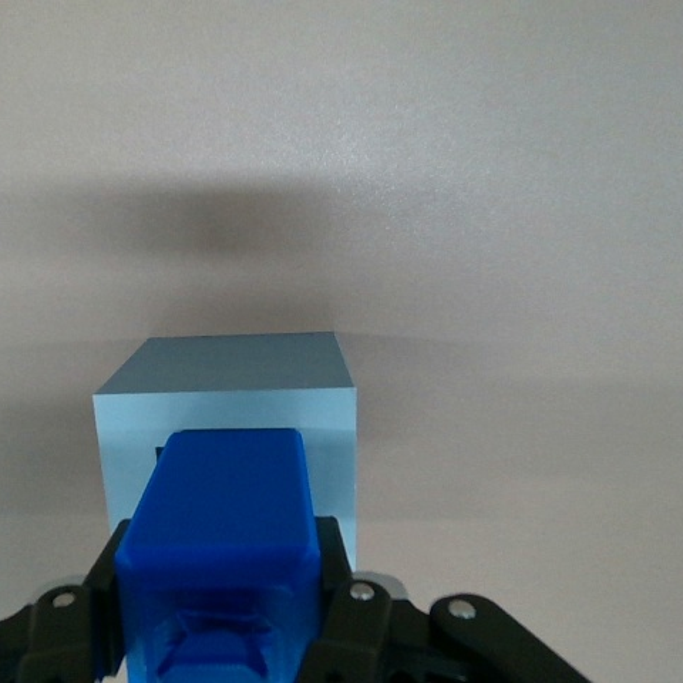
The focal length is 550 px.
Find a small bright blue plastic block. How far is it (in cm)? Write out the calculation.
Pixel: (218, 558)
Edge pixels: (115, 556), (319, 556)
Size in the image = 319 − 115 = 204 px
Physical size ≈ 4.5 cm
Depth = focal length × physical size ÷ size in the image = 550 × 4.5 ÷ 204 = 12.1 cm
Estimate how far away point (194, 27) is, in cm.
22.9
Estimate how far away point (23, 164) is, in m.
0.245
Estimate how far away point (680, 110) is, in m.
0.230
